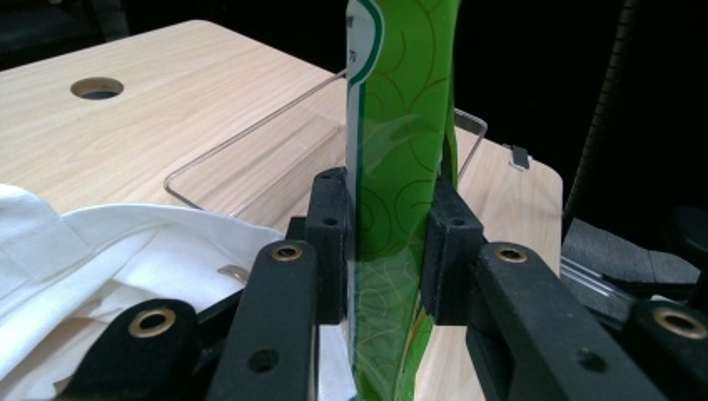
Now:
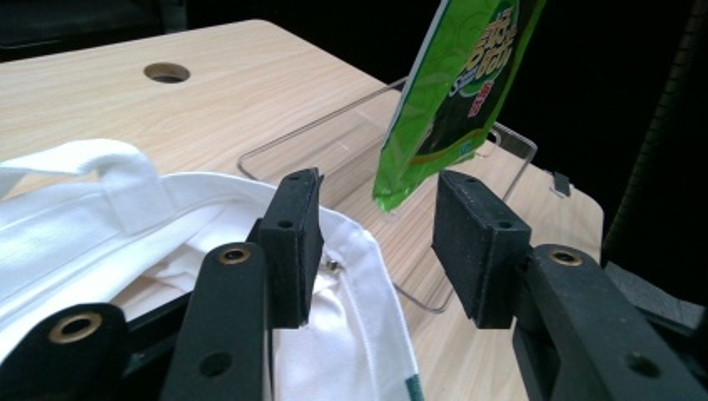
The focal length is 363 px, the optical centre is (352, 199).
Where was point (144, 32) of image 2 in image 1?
[82, 43]
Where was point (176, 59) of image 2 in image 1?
[107, 72]
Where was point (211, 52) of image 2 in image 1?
[146, 61]
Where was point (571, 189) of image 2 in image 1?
[530, 161]
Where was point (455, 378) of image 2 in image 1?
[423, 372]
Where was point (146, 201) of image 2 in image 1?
[51, 243]
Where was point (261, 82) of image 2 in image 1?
[203, 87]
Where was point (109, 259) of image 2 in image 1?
[19, 311]
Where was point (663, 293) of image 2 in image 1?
[634, 245]
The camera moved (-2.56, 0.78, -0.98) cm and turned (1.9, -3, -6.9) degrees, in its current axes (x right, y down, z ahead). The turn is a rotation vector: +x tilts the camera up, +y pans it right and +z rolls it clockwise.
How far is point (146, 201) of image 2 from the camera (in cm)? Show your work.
In image 1: (51, 243)
Lens distortion: small
With the camera's turn undone = (51, 243) rotated by (-1.9, 3, 6.9) degrees = (77, 219)
Shift in x = 77 - 146 = -69 px
Pixels from centre = 77 - 352 = -275 px
Depth = (focal length * move right - pixels from centre * move ahead) / shift = (363 * (-2.56) - (-275) * (-0.98)) / (-69) = (-929.28 - 269.5) / (-69) = -1198.78 / (-69) = 17.4 cm
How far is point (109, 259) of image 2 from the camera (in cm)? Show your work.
In image 1: (19, 311)
Lens distortion: small
With the camera's turn undone = (19, 311) rotated by (-1.9, 3, 6.9) degrees = (39, 280)
Shift in x = 39 - 109 = -70 px
Pixels from centre = 39 - 352 = -313 px
Depth = (focal length * move right - pixels from centre * move ahead) / shift = (363 * (-2.56) - (-313) * (-0.98)) / (-70) = (-929.28 - 306.74) / (-70) = -1236.02 / (-70) = 17.7 cm
